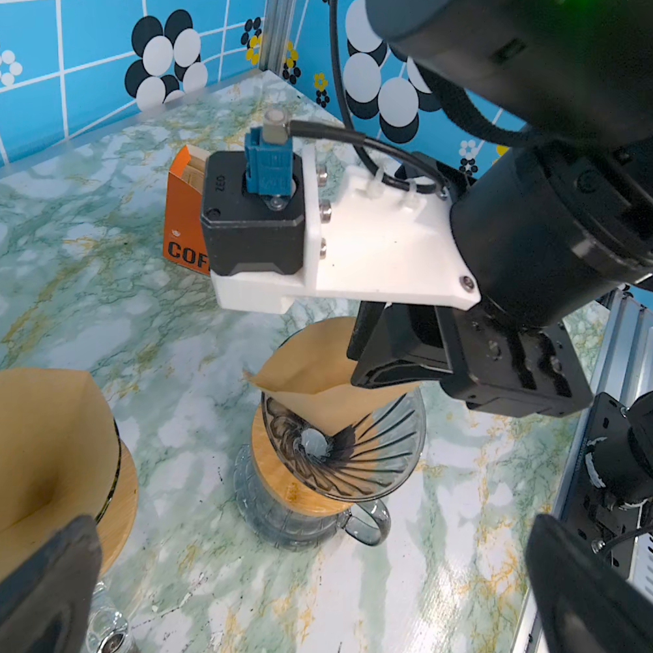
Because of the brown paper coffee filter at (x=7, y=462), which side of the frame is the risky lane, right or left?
Left.
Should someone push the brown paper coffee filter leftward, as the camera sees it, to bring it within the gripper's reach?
No.
